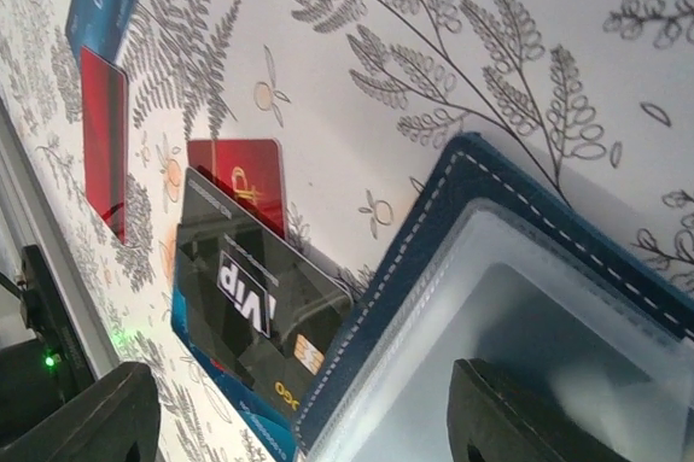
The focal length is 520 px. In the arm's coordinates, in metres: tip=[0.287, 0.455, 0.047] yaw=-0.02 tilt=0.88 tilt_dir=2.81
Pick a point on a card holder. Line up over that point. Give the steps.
Card holder: pixel (505, 287)
Spot straight below the gripper: (419, 334)
Gap right in the picture ≈ 0.020 m
Gap up in the picture ≈ 0.015 m
Picture right, in the arm's axes = (cos(yaw), sin(yaw)) = (cos(-0.02), sin(-0.02)) = (1.000, -0.020)
Picture up, in the arm's axes = (-sin(yaw), cos(yaw)) = (0.020, 1.000)
Move = gap right * picture right + gap up * picture up = 0.020 * (1.000, -0.020) + 0.015 * (0.020, 1.000) = (0.020, 0.015) m
New position = tip + move = (0.287, 0.455) + (0.020, 0.015) = (0.307, 0.470) m
Length of the move = sqrt(0.020^2 + 0.015^2) = 0.025 m
Already lined up (within 0.02 m)? 0.025 >= 0.02, so no
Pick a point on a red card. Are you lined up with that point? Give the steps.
Red card: pixel (103, 80)
Spot straight below the gripper: (419, 334)
Gap right in the picture ≈ -0.176 m
Gap up in the picture ≈ 0.061 m
Picture right, in the arm's axes = (cos(yaw), sin(yaw)) = (cos(-0.02), sin(-0.02)) = (1.000, -0.020)
Picture up, in the arm's axes = (-sin(yaw), cos(yaw)) = (0.020, 1.000)
Move = gap right * picture right + gap up * picture up = -0.176 * (1.000, -0.020) + 0.061 * (0.020, 1.000) = (-0.175, 0.065) m
New position = tip + move = (0.287, 0.455) + (-0.175, 0.065) = (0.112, 0.520) m
Length of the move = sqrt((-0.175)^2 + 0.065^2) = 0.187 m
Lined up (within 0.02 m)? 0.187 >= 0.02, so no
